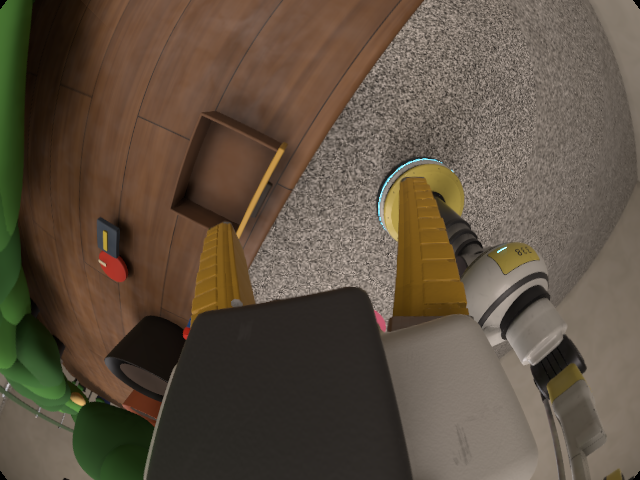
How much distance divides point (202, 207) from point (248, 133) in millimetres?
164

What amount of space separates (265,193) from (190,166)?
13.2cm

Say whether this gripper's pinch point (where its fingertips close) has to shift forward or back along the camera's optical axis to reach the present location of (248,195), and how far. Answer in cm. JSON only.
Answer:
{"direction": "forward", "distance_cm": 19.9}

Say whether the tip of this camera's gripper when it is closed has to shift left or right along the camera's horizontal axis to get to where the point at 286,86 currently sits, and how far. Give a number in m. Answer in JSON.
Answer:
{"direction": "left", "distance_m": 0.045}

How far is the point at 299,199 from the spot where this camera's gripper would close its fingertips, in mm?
1148

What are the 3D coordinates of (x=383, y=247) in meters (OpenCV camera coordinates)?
(0.407, 0.048, 1.486)

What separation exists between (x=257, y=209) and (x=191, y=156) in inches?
5.13

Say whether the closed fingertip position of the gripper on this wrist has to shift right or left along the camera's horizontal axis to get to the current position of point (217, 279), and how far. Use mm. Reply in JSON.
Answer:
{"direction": "left", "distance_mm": 45}

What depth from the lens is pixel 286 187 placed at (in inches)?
14.57

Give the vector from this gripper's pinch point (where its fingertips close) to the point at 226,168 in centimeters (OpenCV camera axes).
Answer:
(-14.4, -9.4, 17.2)

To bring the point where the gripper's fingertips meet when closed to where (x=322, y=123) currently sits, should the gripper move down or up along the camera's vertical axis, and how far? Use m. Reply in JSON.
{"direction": "up", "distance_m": 0.153}

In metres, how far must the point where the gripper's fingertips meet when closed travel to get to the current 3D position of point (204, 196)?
0.278

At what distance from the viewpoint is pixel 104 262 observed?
39.4 centimetres

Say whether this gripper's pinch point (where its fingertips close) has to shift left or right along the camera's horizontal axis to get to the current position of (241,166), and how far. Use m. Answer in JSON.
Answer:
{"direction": "left", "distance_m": 0.119}

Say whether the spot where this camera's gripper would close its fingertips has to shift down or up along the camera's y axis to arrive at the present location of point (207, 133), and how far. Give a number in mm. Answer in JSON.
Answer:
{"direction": "up", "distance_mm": 144}

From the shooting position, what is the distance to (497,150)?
1143 millimetres

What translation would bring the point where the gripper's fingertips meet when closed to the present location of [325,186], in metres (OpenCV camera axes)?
(0.032, -0.270, 1.091)

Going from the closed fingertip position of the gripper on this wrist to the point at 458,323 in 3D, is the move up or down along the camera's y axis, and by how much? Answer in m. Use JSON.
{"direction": "down", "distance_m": 0.037}

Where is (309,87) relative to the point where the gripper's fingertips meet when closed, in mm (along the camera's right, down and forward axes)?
(-12, -199, 122)

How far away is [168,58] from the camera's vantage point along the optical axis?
9.39 inches
